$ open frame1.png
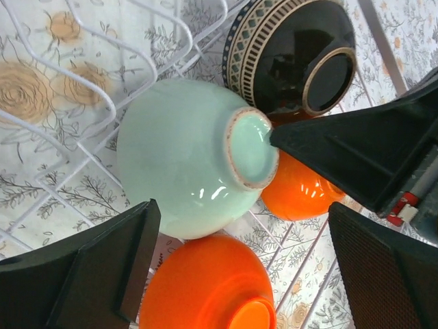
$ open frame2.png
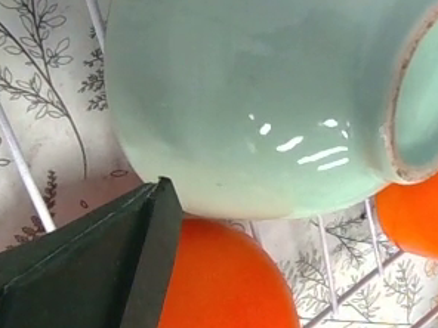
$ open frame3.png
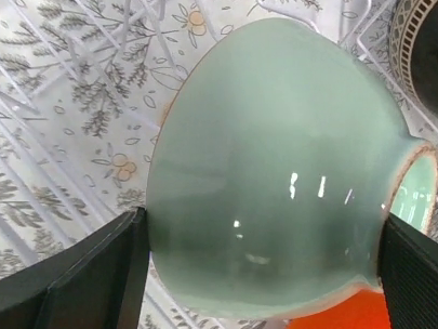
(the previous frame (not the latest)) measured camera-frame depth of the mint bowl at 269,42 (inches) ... 5.9
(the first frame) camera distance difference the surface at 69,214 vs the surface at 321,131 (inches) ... 1.1
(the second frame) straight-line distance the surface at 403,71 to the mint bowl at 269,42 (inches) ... 1.3
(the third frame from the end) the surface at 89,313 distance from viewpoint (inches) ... 3.4
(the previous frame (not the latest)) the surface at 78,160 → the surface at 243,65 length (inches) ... 3.4
